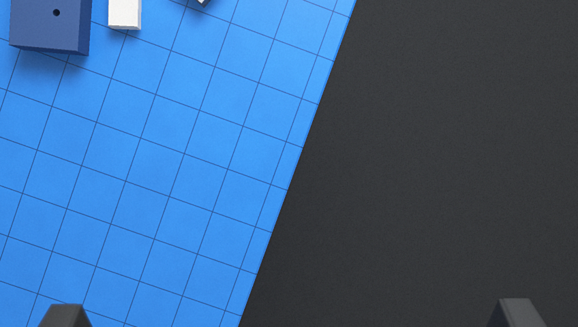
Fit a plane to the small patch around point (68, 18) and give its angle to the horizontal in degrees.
0°
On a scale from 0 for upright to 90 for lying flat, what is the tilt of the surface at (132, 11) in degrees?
90°
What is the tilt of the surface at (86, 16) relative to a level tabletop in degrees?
90°
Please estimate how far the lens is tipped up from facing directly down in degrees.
4°
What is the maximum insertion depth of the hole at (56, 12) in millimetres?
9mm
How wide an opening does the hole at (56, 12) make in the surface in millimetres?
6mm
